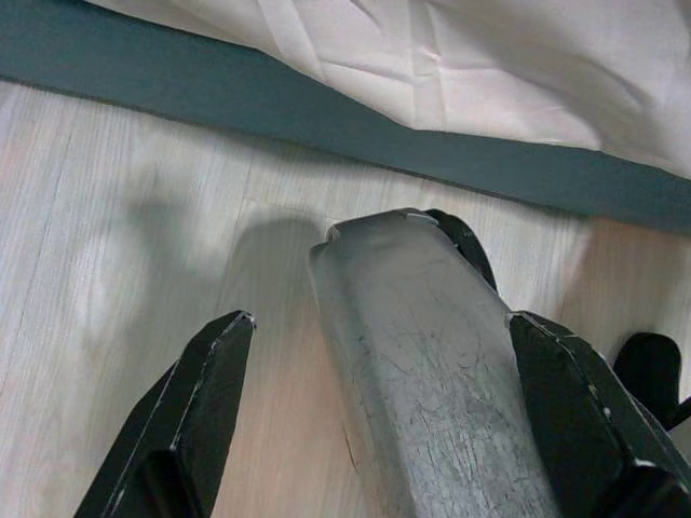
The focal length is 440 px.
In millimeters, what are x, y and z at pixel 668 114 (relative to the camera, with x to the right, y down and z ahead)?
(156, -71, 214)

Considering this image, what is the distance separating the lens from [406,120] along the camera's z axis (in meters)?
0.241

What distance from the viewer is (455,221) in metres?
0.211

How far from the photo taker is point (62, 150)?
1.598 ft

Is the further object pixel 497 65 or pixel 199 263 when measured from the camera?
pixel 199 263

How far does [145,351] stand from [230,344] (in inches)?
17.19

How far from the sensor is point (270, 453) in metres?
0.479

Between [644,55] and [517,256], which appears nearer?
[644,55]

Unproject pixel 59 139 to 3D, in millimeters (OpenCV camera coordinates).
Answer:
(-324, -134, 488)

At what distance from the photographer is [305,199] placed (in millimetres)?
501

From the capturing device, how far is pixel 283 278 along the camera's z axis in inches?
19.33

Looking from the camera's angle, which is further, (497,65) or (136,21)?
(136,21)

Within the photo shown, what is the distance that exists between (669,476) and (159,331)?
48.8cm

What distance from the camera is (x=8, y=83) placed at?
489 mm

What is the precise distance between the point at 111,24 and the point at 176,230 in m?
0.240

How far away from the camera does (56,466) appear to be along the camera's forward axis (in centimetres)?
46.4

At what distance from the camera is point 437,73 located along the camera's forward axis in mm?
216

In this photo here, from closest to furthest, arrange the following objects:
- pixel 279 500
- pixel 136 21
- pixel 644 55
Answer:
1. pixel 644 55
2. pixel 136 21
3. pixel 279 500

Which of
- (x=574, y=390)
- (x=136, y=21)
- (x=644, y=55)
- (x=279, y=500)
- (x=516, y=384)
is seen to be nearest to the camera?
(x=574, y=390)

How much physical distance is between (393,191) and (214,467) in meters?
0.450

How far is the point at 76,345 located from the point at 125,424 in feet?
1.580

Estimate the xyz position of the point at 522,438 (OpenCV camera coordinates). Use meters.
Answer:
(0.038, 0.040, 0.097)

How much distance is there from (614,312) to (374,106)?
44.9cm
